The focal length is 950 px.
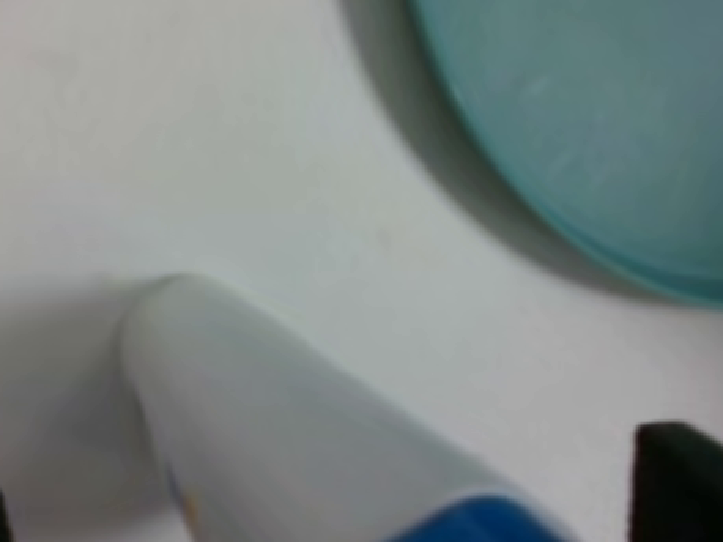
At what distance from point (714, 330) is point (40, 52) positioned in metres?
0.194

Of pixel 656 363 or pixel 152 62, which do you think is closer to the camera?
pixel 152 62

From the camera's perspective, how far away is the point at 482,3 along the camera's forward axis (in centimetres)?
23.2

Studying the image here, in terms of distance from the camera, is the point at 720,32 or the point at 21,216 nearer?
the point at 21,216

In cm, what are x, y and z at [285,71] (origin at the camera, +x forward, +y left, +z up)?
(22.1, 1.8, 4.6)

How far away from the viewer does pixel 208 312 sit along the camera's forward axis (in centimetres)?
20.2

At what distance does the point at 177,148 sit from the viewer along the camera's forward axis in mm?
215

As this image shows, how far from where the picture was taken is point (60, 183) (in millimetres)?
207

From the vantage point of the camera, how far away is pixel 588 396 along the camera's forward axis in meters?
0.264

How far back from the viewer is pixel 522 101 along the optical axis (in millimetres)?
239

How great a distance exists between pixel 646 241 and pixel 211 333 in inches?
4.95

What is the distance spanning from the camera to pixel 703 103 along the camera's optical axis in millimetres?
260

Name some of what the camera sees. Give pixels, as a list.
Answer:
- bottle [276, 451]

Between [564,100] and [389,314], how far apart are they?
0.229 ft

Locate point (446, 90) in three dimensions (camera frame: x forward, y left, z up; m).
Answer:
(0.228, -0.020, 0.043)

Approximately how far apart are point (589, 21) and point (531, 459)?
0.115 meters

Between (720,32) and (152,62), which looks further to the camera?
(720,32)

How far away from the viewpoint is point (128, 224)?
213mm
